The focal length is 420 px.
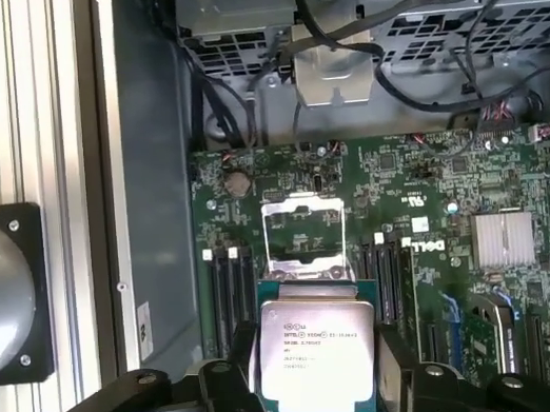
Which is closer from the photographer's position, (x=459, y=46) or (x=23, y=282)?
(x=459, y=46)

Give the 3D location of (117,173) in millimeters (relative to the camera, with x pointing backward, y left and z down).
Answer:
(-197, 74, -15)

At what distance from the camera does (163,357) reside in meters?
0.255

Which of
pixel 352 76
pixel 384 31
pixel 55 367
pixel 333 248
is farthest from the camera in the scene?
pixel 55 367

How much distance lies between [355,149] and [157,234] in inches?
6.74

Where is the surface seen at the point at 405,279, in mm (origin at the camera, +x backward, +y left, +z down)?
(-322, -102, 58)

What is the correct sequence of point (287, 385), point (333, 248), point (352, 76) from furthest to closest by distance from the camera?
point (333, 248) → point (352, 76) → point (287, 385)

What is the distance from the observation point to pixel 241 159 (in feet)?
1.129

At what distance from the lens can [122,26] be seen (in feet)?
0.713

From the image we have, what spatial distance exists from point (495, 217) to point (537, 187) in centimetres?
4.7

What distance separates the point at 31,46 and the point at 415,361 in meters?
0.417

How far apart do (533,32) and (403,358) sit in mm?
295

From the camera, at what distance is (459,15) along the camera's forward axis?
0.267 m

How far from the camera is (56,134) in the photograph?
37.7cm

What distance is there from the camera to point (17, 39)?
382 mm

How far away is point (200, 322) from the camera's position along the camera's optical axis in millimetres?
341

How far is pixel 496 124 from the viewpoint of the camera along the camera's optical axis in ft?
1.079

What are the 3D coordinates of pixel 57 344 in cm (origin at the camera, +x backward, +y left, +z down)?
(-37.1, 19.4, 12.3)

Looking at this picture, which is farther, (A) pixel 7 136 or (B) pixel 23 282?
(A) pixel 7 136

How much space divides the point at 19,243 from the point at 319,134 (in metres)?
0.278

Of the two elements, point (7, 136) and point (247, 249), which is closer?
point (247, 249)

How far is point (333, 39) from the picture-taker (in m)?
0.240

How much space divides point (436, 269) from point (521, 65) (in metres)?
0.188
